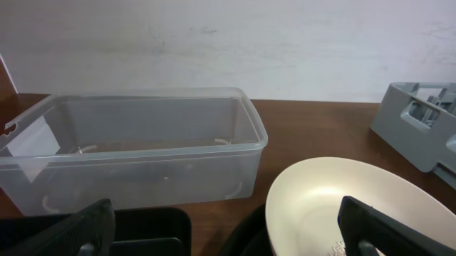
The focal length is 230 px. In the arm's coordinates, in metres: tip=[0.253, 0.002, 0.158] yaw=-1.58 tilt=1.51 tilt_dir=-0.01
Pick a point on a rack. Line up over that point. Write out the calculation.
Rack: pixel (427, 128)
Going straight down, the gripper lands: below the image
Error right in the image ~ 0.332 m
Error up in the image ~ 0.263 m
Image right, in the arm's axes = (cos(yaw), sin(yaw)) = (cos(-1.58), sin(-1.58)) = (-0.009, -1.000)
Image up, in the arm's axes = (-sin(yaw), cos(yaw)) = (1.000, -0.009)
Move = error right * image right + error up * image up = 0.332 * (-0.009, -1.000) + 0.263 * (1.000, -0.009) = (0.260, -0.334) m
Goal = tip + move = (0.253, 0.002) + (0.260, -0.334) = (0.513, -0.332) m
Length of the move = sqrt(0.260**2 + (-0.334)**2) = 0.423 m
Lined up to begin with (within 0.02 m)? 0.423 >= 0.02, so no
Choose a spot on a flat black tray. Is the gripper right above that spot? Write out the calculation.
Flat black tray: pixel (149, 231)
Going straight down, the gripper lands: below the image
Error right in the image ~ -0.084 m
Error up in the image ~ 0.101 m
Image right, in the arm's axes = (cos(yaw), sin(yaw)) = (cos(-1.58), sin(-1.58)) = (-0.009, -1.000)
Image up, in the arm's axes = (-sin(yaw), cos(yaw)) = (1.000, -0.009)
Move = error right * image right + error up * image up = -0.084 * (-0.009, -1.000) + 0.101 * (1.000, -0.009) = (0.102, 0.083) m
Goal = tip + move = (0.253, 0.002) + (0.102, 0.083) = (0.355, 0.085) m
Length of the move = sqrt(0.102**2 + 0.083**2) = 0.132 m
Lined up (within 0.02 m)? 0.132 >= 0.02, so no
